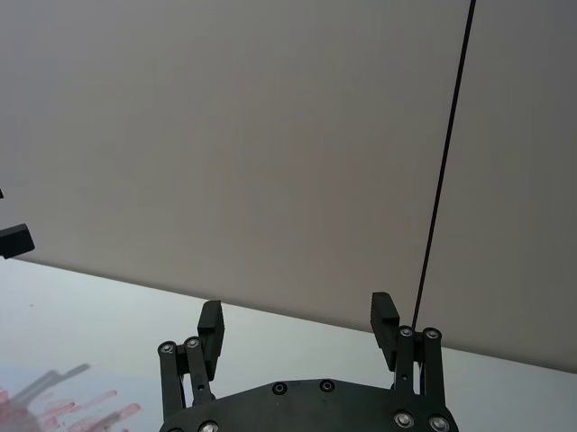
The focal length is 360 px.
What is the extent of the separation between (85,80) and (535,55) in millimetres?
482

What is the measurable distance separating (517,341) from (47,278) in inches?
25.95

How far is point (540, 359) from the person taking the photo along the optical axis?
1.333 feet

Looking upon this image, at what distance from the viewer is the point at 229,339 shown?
0.446m

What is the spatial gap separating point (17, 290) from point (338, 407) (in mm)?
599

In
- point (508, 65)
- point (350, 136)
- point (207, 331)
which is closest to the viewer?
point (207, 331)

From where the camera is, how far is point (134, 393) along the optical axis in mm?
368

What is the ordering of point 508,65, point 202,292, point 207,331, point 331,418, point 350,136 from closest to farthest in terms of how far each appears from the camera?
point 331,418, point 207,331, point 508,65, point 350,136, point 202,292

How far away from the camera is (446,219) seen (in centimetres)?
37.4

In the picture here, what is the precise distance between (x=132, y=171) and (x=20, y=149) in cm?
19.8

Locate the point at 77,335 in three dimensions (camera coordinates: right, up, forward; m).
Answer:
(-0.264, -0.150, 0.443)

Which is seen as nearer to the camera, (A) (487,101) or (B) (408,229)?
(A) (487,101)

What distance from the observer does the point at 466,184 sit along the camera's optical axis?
0.354 m

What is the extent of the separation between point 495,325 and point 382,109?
280mm

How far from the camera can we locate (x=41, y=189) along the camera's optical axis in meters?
0.538

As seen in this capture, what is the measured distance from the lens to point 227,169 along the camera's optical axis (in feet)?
1.407

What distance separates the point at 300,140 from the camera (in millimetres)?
387

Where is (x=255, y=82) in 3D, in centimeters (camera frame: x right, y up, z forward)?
(-3.3, 14.3, 37.6)

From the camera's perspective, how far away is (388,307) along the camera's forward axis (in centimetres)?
15.6

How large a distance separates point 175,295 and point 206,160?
215 mm

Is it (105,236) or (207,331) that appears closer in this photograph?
(207,331)

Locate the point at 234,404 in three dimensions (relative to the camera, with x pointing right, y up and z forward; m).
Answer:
(-0.015, -0.053, 0.100)
